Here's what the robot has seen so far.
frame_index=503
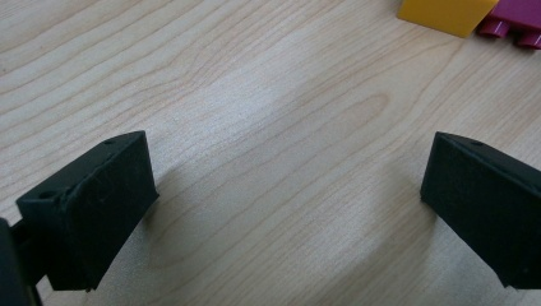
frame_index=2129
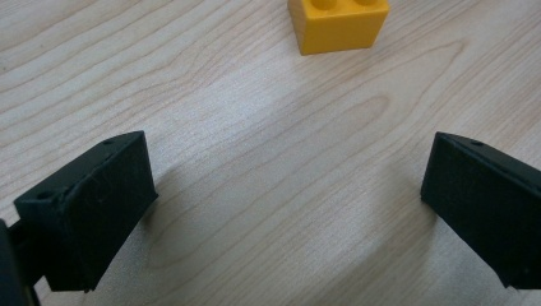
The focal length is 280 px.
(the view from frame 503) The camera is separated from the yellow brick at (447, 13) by 11.5 cm.
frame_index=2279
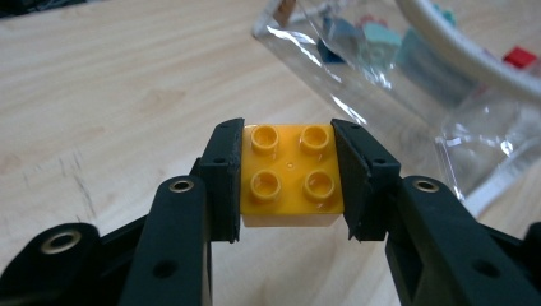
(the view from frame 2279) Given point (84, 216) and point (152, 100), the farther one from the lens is point (152, 100).
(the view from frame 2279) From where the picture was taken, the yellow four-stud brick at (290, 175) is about 9.8 cm away.
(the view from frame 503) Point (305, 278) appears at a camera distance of 8.6 cm.
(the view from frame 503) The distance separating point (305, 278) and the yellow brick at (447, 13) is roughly 12.0 cm.
